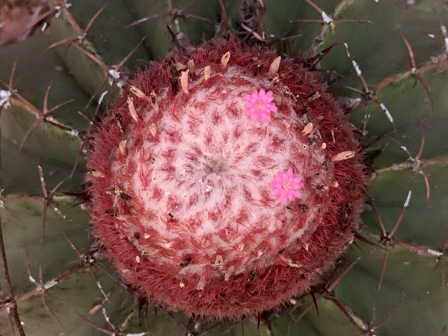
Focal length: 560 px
The distance from the camera to the dry plant fragment at column 132, row 109 is 0.165 metres.
From the camera's viewpoint, the closer of the small pink flower at column 286, row 186 and the spot at pixel column 64, row 85 is the small pink flower at column 286, row 186.
Judging by eye, the cactus top at column 223, row 180 is 0.159 metres from the camera.
